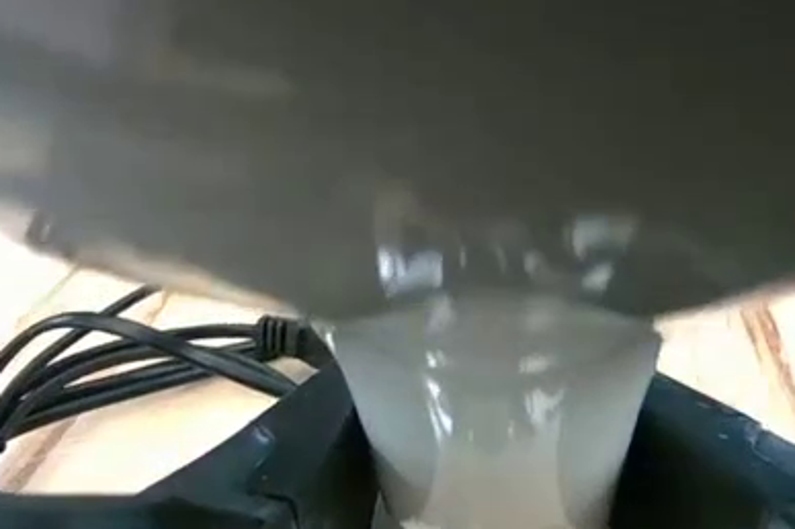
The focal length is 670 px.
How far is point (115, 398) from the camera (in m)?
0.221
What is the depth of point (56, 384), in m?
0.219
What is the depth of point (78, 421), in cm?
22.4
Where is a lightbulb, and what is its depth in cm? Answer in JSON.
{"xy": [496, 376], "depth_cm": 5.9}
